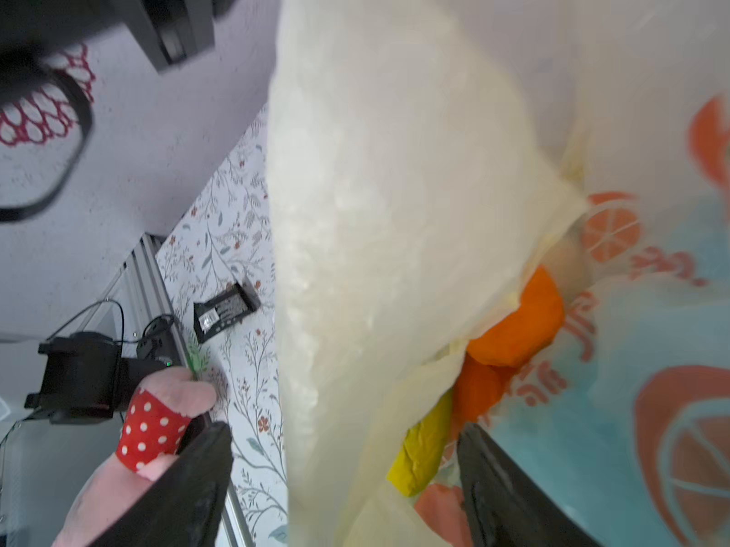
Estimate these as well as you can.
Prompt: how about point (30, 415), is it farther than 6 in from the camera
(Y/N)
Response: Y.

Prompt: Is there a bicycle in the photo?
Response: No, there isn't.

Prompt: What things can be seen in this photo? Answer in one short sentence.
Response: A plastic bag with orange and yellow items inside, a pink plush toy, a small black packet, a floral-patterned surface, some cables and dark gripper fingers.

Prompt: distance camera the yellow toy fruit at (424, 449)
Response: From the look of it, the yellow toy fruit at (424, 449) is 6.0 in from the camera.

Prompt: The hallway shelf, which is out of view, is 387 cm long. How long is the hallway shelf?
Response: 387 cm

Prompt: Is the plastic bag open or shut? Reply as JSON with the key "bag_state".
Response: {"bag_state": "open"}

